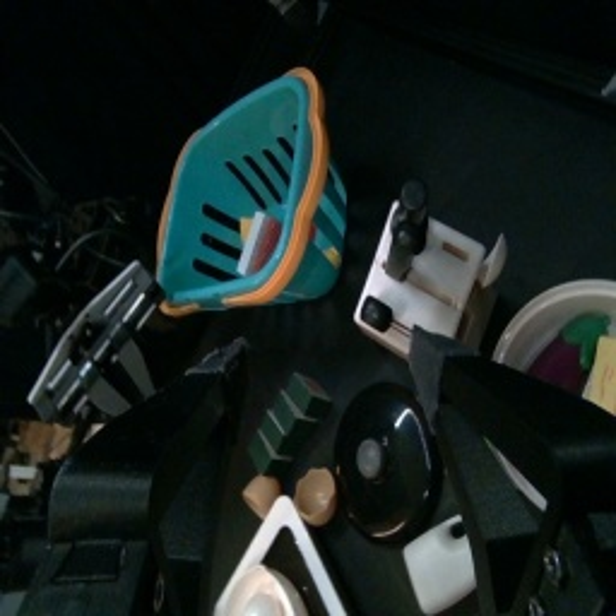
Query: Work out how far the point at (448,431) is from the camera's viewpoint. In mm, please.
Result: 118 mm
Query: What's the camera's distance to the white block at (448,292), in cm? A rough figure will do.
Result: 25 cm
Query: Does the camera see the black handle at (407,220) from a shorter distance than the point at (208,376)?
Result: no
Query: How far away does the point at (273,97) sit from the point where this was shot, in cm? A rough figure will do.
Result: 42 cm
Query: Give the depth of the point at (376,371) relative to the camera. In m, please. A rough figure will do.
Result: 0.39 m
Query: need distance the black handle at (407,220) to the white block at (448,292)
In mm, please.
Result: 63 mm
